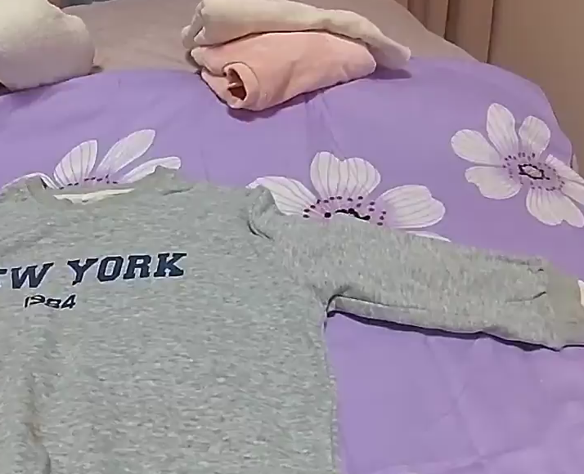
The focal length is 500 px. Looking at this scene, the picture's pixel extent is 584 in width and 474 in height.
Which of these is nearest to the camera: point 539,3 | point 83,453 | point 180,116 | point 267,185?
point 83,453

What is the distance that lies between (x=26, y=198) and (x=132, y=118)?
0.601ft

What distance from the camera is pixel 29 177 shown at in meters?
0.56

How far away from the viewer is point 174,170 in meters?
0.56

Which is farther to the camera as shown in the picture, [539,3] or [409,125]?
[539,3]

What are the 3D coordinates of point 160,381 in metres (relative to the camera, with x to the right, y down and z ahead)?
(-0.087, 0.096, 0.318)

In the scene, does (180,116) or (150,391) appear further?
(180,116)

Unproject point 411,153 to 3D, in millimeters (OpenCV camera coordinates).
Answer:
(155, -110, 629)

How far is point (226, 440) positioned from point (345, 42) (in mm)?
562

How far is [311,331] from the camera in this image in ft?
1.18

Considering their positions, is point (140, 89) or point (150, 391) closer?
point (150, 391)

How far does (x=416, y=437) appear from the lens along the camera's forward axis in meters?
0.30

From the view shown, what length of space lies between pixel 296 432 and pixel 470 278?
23.8 centimetres

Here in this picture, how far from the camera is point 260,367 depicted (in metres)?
0.33

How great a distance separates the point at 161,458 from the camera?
27.0 cm

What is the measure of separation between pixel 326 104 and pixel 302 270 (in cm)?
31.3

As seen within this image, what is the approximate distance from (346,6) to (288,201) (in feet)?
2.64

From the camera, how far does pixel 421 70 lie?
737mm

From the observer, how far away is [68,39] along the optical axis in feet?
2.02

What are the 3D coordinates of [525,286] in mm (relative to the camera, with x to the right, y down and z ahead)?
(223, 35, 439)

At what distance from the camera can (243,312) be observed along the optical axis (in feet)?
1.24

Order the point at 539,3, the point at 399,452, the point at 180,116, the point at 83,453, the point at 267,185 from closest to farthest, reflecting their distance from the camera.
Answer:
the point at 83,453 → the point at 399,452 → the point at 267,185 → the point at 180,116 → the point at 539,3

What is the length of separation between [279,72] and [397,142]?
0.563 feet
